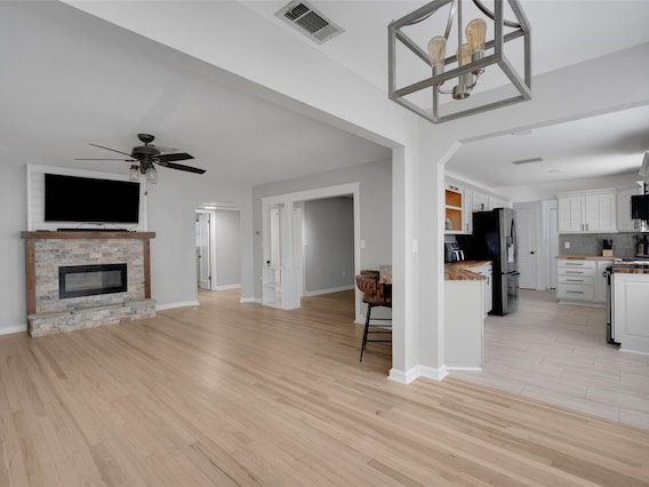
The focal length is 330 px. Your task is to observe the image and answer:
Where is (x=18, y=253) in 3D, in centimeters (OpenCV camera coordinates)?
(-482, 15, 534)

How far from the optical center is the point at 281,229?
22.7 feet

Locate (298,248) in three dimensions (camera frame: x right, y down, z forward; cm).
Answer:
(-52, 11, 692)

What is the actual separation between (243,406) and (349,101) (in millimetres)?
2536

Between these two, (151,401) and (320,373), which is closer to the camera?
(151,401)

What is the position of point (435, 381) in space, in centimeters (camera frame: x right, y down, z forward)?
(105, 130, 313)

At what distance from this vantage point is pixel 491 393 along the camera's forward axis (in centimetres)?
283

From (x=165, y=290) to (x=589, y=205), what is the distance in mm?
8716

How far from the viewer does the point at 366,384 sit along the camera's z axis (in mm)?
3069

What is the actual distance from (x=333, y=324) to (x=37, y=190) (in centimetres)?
519

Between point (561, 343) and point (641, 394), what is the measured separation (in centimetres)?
143

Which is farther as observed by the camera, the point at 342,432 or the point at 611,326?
the point at 611,326

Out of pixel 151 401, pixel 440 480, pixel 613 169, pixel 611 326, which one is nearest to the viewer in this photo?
pixel 440 480

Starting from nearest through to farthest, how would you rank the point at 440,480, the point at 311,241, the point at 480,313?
the point at 440,480 < the point at 480,313 < the point at 311,241

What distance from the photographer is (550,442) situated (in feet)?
7.01

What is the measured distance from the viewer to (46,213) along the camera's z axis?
17.7 feet

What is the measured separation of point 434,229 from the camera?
314cm

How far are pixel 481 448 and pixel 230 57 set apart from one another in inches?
107

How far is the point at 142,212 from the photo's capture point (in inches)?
253

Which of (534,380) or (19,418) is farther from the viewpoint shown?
(534,380)

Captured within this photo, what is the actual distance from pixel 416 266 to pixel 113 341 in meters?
4.18

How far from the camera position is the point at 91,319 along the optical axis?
17.9ft

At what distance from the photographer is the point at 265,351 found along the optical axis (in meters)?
4.04
